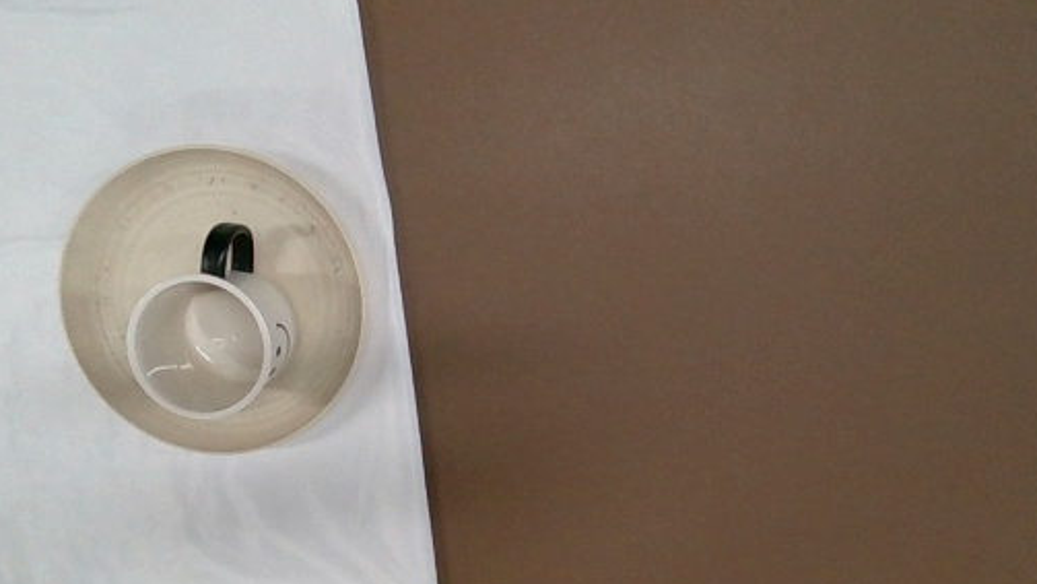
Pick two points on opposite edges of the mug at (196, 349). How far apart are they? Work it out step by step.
Real size: about 11.0 cm
Opposite edges: (148, 396), (267, 281)
Size in pixels = sqrt((267 - 148)^2 + (396 - 281)^2) = 165 px
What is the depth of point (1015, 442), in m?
0.603
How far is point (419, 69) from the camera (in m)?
0.566
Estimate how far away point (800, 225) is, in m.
0.578
